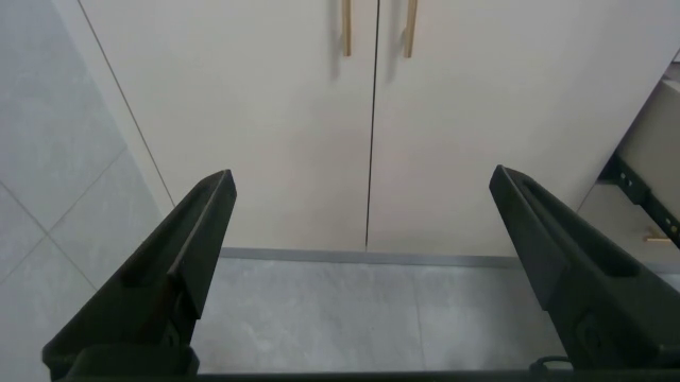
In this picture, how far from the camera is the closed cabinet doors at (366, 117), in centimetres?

53.9

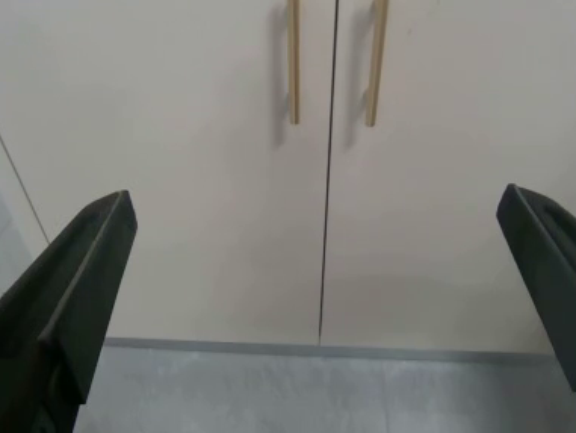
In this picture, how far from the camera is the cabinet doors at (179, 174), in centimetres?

60.3

